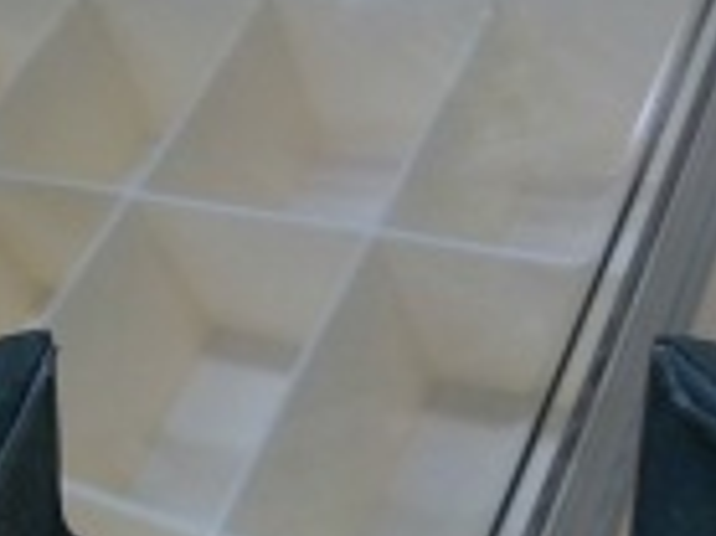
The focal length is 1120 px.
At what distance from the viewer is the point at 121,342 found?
231 mm

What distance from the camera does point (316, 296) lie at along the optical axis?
22.8cm

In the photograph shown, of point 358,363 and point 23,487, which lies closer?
point 23,487

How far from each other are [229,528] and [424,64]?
12.2cm

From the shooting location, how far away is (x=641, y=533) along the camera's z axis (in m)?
0.10

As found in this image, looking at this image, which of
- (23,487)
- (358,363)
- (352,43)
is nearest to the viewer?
(23,487)

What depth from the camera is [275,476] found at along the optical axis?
0.611ft

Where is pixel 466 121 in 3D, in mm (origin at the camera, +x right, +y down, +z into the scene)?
(21, -29, 229)

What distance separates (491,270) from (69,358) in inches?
3.29

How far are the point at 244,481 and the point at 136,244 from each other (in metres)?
0.07

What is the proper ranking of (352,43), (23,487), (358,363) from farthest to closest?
1. (352,43)
2. (358,363)
3. (23,487)

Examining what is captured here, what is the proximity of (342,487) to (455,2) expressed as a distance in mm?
104

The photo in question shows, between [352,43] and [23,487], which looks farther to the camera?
[352,43]

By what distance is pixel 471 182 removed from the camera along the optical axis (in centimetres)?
22.9

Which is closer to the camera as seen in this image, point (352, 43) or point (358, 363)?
point (358, 363)

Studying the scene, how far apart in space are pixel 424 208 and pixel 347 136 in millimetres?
70

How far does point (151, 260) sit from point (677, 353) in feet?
0.51

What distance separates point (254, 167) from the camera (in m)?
0.26

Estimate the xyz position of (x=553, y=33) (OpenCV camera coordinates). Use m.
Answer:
(0.038, -0.047, 0.233)

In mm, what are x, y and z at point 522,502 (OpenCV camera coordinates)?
(18, 26, 127)

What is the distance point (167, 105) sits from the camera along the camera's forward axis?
0.30 meters

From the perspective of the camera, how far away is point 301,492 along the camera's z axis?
0.19 meters

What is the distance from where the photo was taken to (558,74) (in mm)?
239
